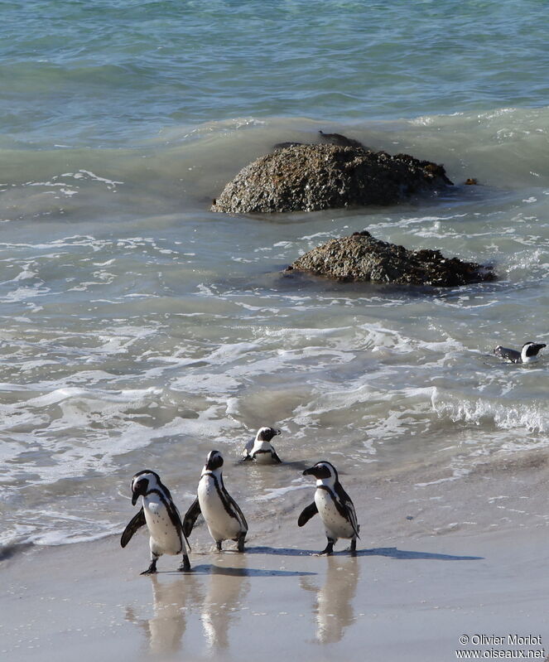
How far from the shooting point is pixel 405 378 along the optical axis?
16141 mm

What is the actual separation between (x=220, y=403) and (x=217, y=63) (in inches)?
1325

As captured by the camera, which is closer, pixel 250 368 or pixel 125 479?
pixel 125 479

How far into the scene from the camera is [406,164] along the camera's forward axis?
95.8ft

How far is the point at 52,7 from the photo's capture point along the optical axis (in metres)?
59.1

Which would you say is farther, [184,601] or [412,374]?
[412,374]

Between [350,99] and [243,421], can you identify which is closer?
[243,421]

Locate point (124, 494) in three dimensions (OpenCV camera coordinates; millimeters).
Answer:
(-935, 1018, 12414)

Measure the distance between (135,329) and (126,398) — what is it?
11.6ft

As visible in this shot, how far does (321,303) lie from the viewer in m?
20.2

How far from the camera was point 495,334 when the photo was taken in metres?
18.4

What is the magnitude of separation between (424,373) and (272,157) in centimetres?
1268

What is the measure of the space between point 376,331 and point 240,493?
236 inches

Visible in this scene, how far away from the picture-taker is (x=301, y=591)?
9.23 m

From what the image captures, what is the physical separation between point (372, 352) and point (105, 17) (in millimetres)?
41117

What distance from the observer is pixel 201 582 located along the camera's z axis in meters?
9.80

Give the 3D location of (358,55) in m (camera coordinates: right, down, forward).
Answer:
(2.08, -6.78, 49.06)

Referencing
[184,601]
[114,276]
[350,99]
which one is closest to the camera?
[184,601]

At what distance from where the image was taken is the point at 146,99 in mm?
42375

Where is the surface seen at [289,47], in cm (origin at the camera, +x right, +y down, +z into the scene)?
(38, -730, 5128)

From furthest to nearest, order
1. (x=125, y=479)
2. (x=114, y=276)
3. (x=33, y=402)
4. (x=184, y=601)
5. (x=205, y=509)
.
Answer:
(x=114, y=276) → (x=33, y=402) → (x=125, y=479) → (x=205, y=509) → (x=184, y=601)

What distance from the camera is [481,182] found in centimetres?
3133

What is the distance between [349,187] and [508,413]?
44.0ft
